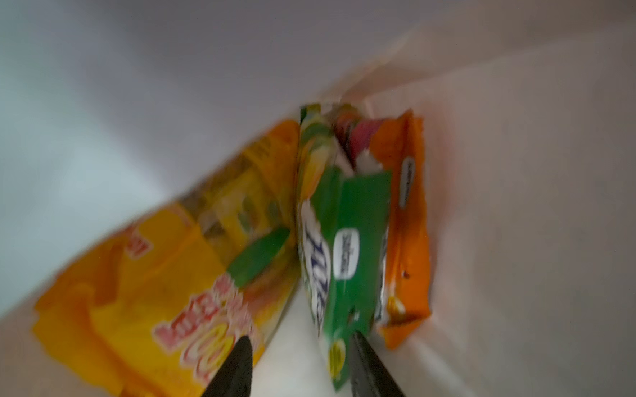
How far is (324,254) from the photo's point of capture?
12.8 centimetres

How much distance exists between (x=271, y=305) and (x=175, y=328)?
67 mm

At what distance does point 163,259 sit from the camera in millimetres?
116

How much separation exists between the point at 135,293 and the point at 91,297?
0.66 inches

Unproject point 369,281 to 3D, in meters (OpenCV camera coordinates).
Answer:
(0.028, 0.044, 0.138)

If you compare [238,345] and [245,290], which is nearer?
[238,345]

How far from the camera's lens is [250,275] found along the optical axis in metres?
0.15

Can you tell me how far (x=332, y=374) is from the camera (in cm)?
15.0

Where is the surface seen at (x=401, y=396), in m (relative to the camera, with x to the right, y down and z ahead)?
(0.021, 0.047, 0.062)

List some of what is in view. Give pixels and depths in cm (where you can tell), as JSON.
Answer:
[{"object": "orange packet", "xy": [406, 247]}, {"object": "green packet", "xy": [352, 247], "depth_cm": 12.6}, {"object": "yellow-orange packet", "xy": [150, 306], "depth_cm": 11.0}]

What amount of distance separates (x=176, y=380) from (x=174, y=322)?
3.4cm

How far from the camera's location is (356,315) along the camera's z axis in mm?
140

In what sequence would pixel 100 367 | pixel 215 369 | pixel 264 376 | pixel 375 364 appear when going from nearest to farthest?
pixel 375 364
pixel 100 367
pixel 215 369
pixel 264 376

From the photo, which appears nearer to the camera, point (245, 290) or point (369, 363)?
point (369, 363)

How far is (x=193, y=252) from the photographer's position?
0.13m

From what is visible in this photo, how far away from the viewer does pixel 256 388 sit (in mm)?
163

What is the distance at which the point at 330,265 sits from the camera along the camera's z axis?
0.410 ft

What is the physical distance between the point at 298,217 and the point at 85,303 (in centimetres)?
11.1
